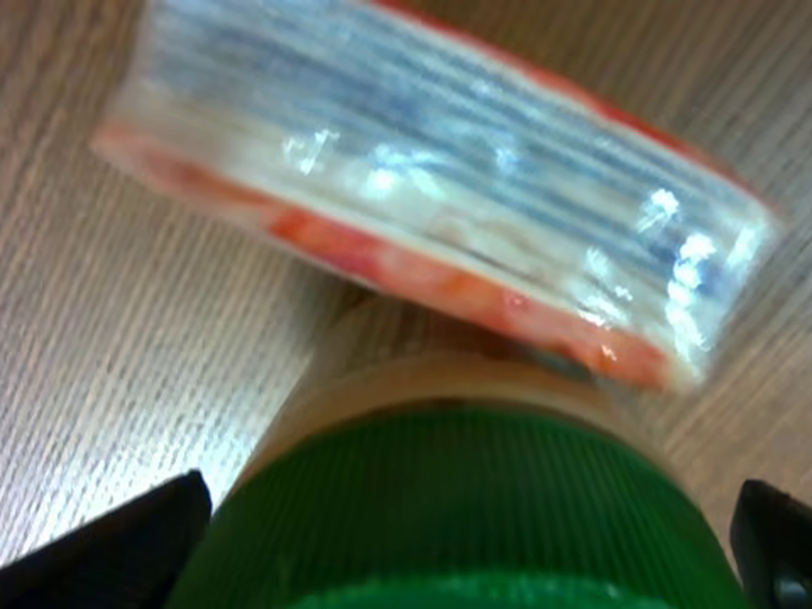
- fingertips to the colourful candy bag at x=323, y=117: 7.3 centimeters
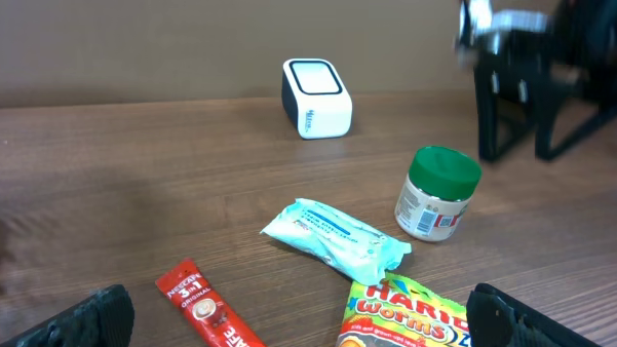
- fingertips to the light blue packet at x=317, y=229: 22.7 centimeters
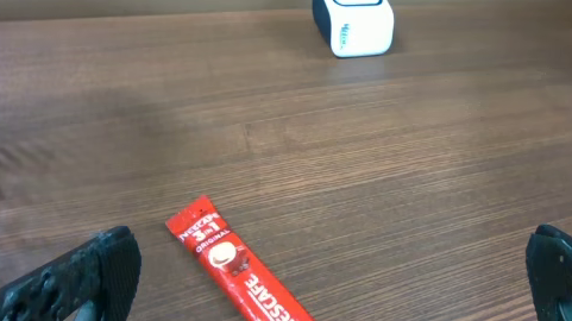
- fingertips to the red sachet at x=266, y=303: 16.9 centimeters
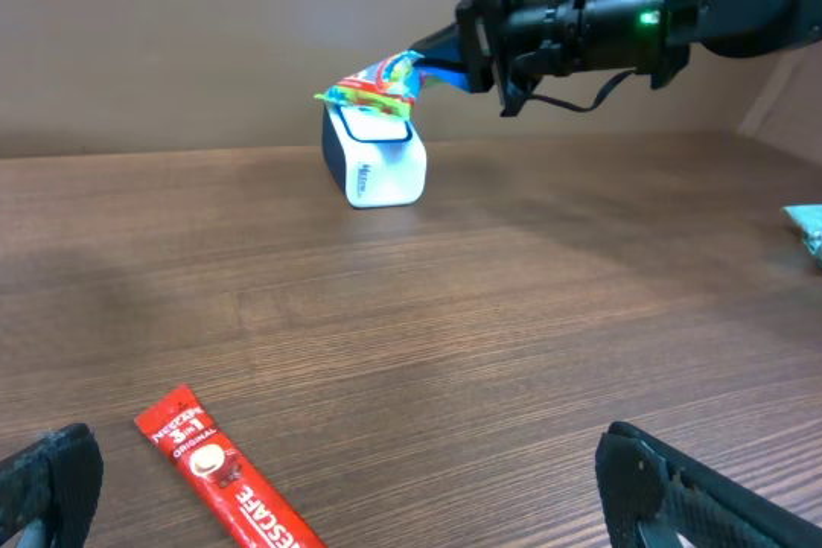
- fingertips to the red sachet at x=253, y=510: 17.2 centimeters
